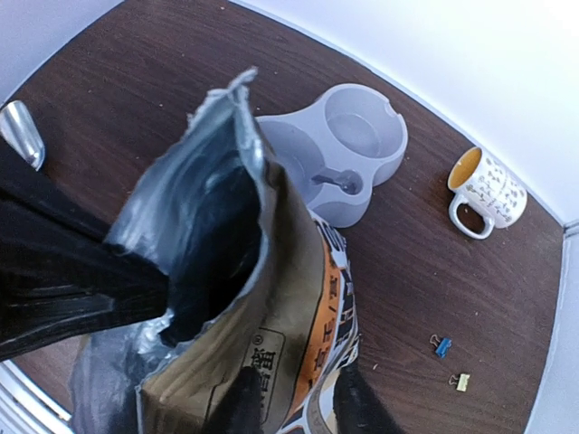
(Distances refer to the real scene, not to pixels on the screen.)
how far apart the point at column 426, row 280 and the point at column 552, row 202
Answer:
About 459 mm, straight-line.
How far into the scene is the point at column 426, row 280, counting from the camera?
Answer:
It's 406 mm away.
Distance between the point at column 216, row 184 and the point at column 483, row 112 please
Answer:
Straight line: 593 mm.
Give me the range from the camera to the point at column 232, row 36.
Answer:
Around 473 mm.
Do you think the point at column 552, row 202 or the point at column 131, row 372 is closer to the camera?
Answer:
It's the point at column 131, row 372.
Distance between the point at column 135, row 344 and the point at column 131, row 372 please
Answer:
My estimate is 10 mm.
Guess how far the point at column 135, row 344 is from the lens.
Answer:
Close to 85 mm.
